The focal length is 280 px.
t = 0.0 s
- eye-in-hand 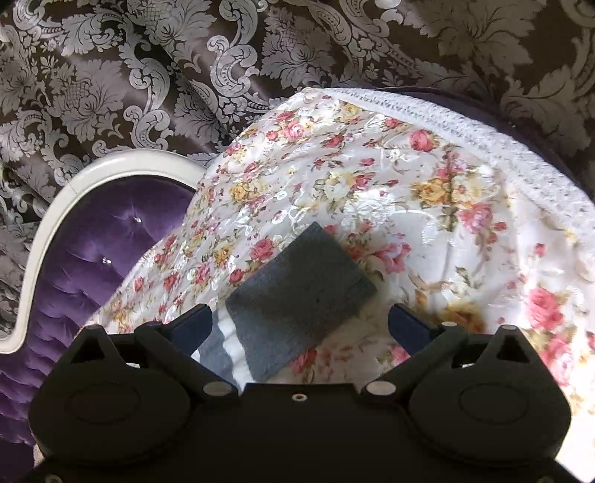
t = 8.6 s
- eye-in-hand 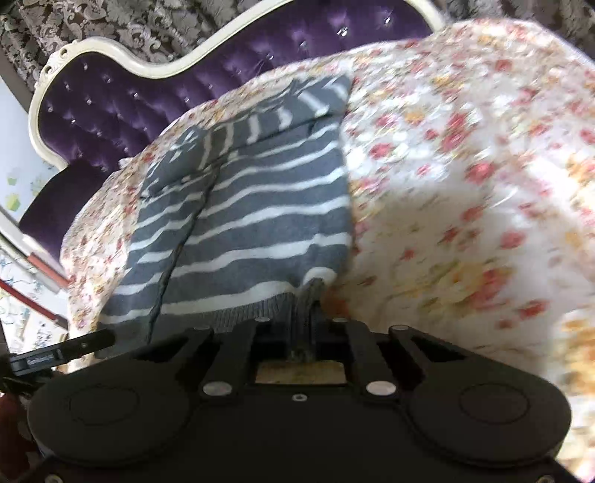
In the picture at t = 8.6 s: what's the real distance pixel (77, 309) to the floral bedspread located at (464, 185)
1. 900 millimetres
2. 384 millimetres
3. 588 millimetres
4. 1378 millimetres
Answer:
3
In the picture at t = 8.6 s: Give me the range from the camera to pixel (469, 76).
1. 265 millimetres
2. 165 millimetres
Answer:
1
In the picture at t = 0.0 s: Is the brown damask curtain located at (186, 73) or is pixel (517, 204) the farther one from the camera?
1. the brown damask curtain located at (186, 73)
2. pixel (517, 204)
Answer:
1
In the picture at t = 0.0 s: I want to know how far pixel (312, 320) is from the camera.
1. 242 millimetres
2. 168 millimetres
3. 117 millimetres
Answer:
2
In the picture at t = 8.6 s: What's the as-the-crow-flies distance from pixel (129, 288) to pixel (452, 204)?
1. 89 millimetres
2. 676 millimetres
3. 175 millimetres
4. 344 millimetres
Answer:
4
